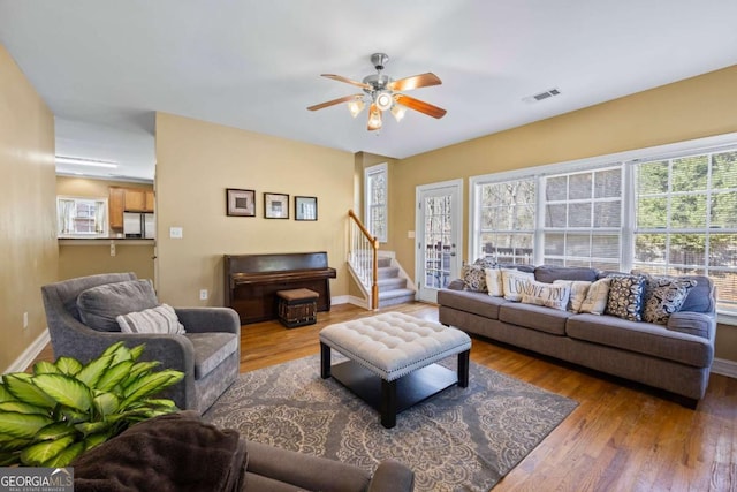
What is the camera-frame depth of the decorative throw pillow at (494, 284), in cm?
354.3
